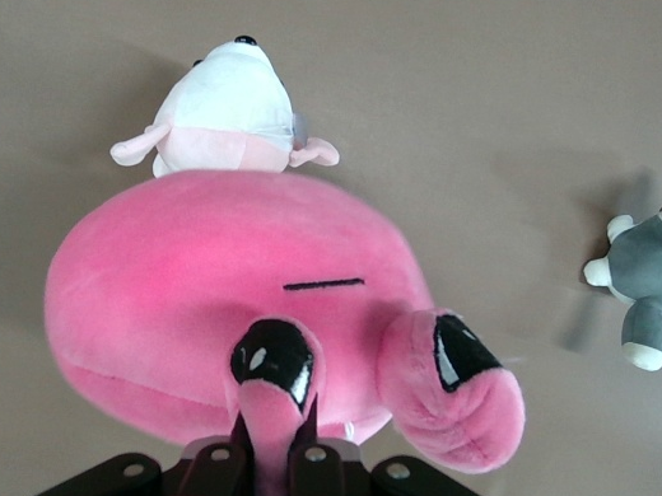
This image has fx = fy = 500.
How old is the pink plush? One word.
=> Unknown
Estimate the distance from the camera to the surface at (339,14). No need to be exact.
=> 0.51 metres
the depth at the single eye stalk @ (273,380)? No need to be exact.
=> 0.14 metres
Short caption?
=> Gripper holding a pink plush toy
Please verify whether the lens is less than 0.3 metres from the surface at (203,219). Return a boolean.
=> true
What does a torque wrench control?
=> How tightly a fastener is turned
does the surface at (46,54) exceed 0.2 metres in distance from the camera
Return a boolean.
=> true
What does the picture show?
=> A black gripper is at the eye stalk of a pink plush toy, with a white and pink plush above it and part of a grey and white plush at the right edge.
